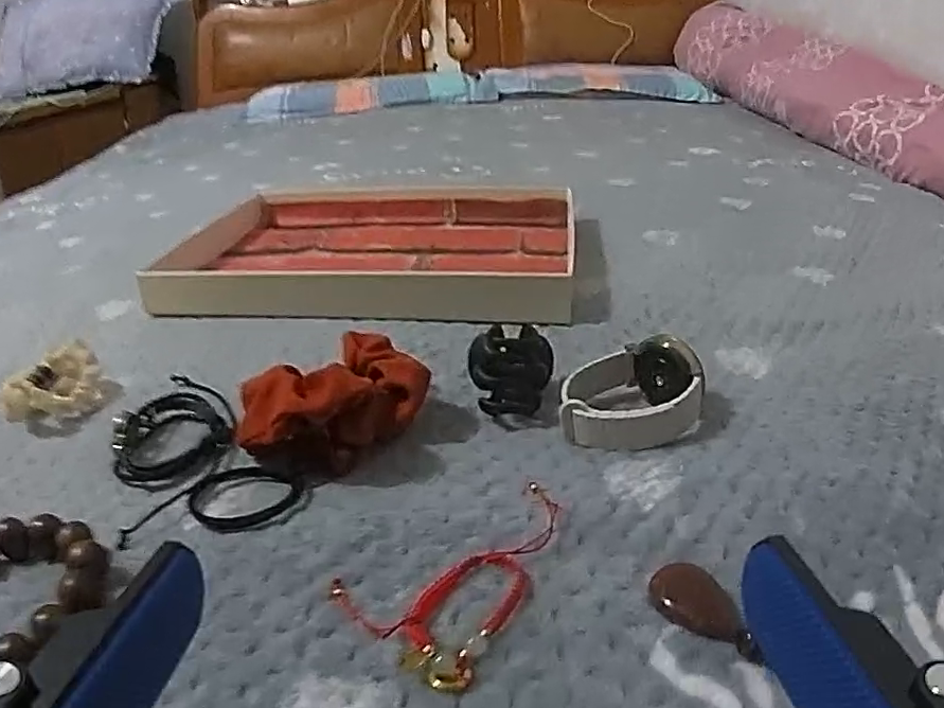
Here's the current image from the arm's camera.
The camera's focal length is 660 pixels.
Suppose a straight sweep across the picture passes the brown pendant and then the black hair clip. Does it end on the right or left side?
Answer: Left.
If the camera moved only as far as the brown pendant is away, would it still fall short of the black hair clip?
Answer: Yes.
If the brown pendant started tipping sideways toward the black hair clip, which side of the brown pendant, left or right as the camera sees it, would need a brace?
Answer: Left.
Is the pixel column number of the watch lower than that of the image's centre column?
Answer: No.
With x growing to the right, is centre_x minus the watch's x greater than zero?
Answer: No.
